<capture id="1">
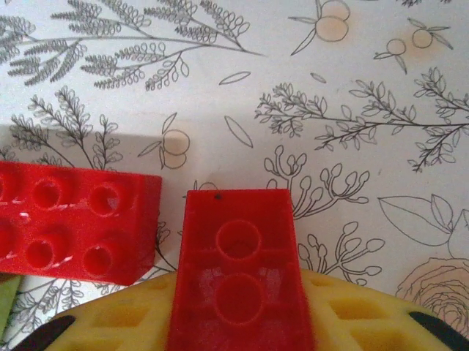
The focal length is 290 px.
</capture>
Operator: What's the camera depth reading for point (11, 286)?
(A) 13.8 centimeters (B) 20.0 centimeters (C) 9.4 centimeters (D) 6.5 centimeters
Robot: C
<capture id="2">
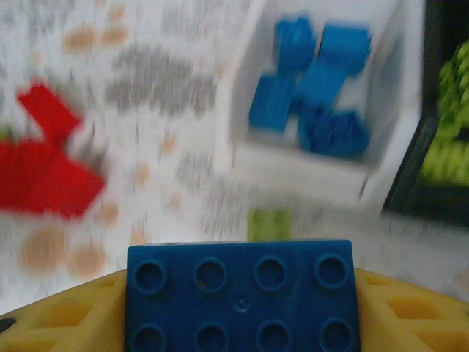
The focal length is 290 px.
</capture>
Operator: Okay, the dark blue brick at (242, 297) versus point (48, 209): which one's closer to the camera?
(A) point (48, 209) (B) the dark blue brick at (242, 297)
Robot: B
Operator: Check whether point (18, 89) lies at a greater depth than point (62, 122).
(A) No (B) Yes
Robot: B
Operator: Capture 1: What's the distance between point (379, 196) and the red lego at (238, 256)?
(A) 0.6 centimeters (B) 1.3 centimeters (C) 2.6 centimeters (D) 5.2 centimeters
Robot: D
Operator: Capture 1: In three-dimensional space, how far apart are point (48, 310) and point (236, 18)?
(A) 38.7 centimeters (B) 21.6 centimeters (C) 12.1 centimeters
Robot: C
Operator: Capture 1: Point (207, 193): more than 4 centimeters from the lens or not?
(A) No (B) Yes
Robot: B
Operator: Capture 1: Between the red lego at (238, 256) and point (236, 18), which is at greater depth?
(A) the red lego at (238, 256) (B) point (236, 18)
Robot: B
